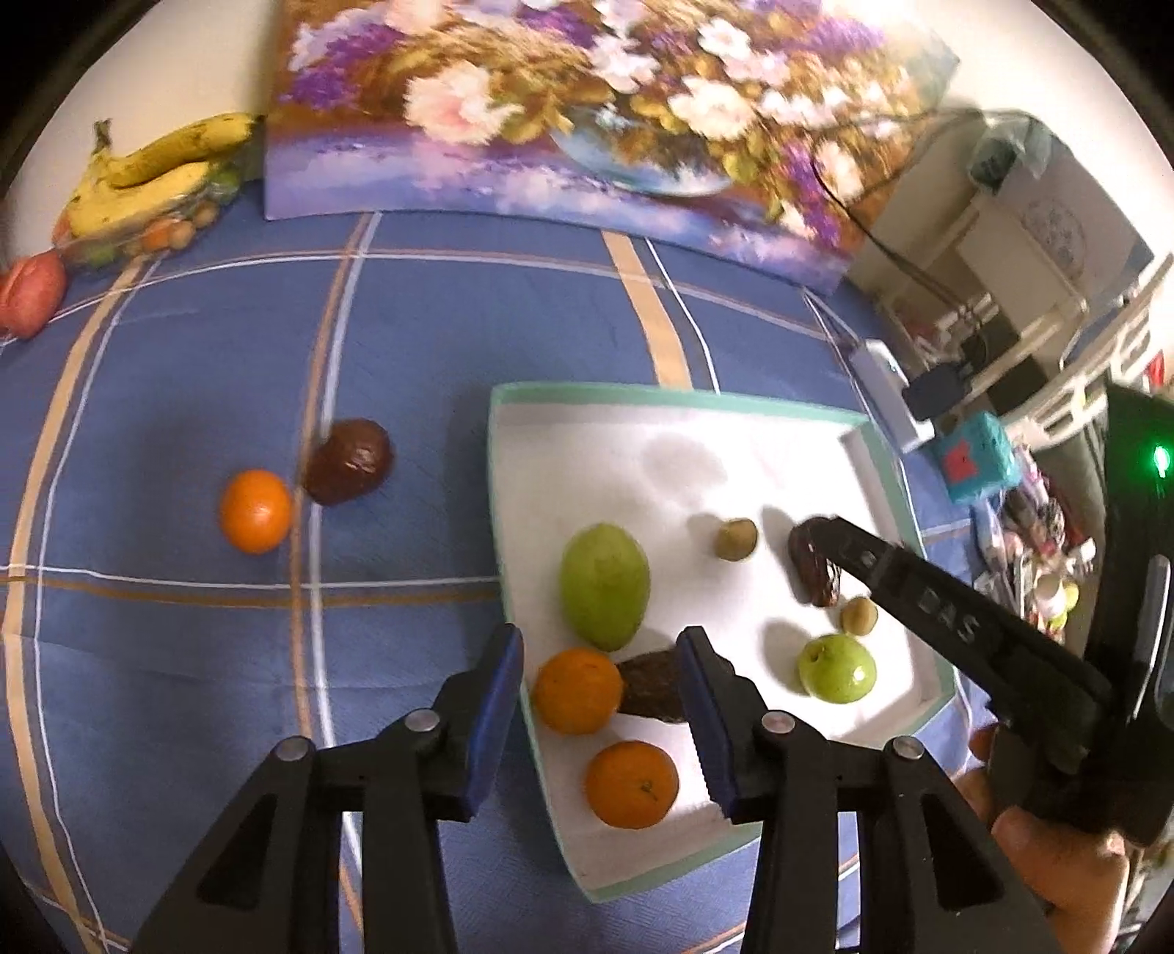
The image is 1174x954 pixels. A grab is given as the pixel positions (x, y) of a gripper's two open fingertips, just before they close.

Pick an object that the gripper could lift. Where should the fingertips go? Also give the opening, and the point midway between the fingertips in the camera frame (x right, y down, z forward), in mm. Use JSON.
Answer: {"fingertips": [[809, 602], [831, 742]], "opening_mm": 84, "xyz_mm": [129, 88, 220]}

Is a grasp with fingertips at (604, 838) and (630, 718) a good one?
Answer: Yes

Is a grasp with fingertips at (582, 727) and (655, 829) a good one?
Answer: No

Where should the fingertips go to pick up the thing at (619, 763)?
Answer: [[590, 841], [647, 719]]

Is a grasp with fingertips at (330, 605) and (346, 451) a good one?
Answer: No

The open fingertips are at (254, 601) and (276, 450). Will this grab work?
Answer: Yes

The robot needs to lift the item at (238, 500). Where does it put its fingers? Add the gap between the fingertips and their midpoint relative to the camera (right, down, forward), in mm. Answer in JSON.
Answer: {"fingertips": [[242, 586], [283, 459]], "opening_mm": 61, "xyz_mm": [-145, 2, 159]}

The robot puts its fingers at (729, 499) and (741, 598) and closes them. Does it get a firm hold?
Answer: Yes

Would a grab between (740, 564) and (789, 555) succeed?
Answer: No

